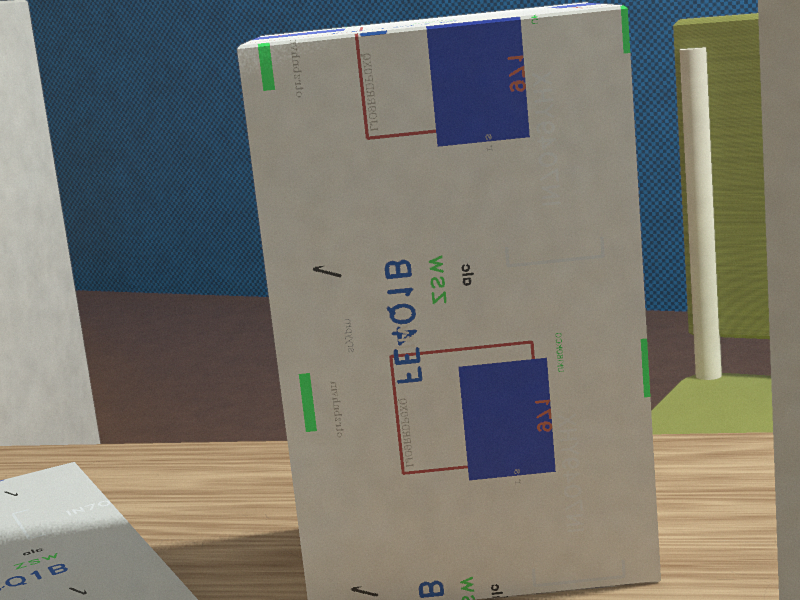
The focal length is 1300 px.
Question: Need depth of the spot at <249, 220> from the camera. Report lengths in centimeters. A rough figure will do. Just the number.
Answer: 408

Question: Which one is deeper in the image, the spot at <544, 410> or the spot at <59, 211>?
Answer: spot at <59, 211>

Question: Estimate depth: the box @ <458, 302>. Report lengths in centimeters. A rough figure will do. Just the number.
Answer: 35

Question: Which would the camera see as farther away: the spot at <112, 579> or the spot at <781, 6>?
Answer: spot at <112, 579>

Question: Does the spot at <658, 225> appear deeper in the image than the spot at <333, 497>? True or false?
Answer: true

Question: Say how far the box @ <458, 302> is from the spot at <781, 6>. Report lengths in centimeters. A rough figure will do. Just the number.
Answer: 18

